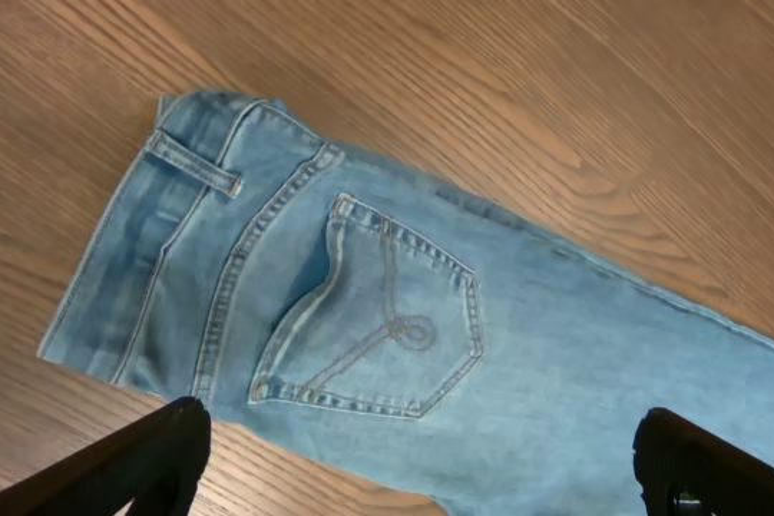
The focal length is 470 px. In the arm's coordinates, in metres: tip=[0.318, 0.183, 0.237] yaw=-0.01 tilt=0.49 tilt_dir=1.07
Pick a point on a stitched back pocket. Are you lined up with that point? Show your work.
Stitched back pocket: at (381, 323)
Where the gripper would land: (339, 297)
Offset right in the image ≈ 0.030 m
Offset up in the image ≈ -0.020 m
Image right, in the arm's axes = (cos(yaw), sin(yaw)) = (cos(-0.01), sin(-0.01)) = (1.000, -0.010)
Image up, in the arm's axes = (-sin(yaw), cos(yaw)) = (0.010, 1.000)
Move = offset right × image right + offset up × image up = 0.030 × (1.000, -0.010) + (-0.020) × (0.010, 1.000) = (0.030, -0.020) m
Goal = tip + move = (0.318, 0.183) + (0.030, -0.020) = (0.348, 0.163) m
Distance to move = √(0.030² + (-0.020)²) = 0.036 m
Lined up (within 0.02 m)? 0.036 ≥ 0.02, so no
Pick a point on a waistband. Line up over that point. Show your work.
Waistband: at (195, 158)
Where the gripper would land: (339, 297)
Offset right in the image ≈ -0.095 m
Offset up in the image ≈ 0.093 m
Image right, in the arm's axes = (cos(yaw), sin(yaw)) = (cos(-0.01), sin(-0.01)) = (1.000, -0.010)
Image up, in the arm's axes = (-sin(yaw), cos(yaw)) = (0.010, 1.000)
Move = offset right × image right + offset up × image up = -0.095 × (1.000, -0.010) + 0.093 × (0.010, 1.000) = (-0.094, 0.094) m
Goal = tip + move = (0.318, 0.183) + (-0.094, 0.094) = (0.224, 0.277) m
Distance to move = √((-0.094)² + 0.094²) = 0.133 m
Lined up to begin with (within 0.02 m)? 0.133 ≥ 0.02, so no
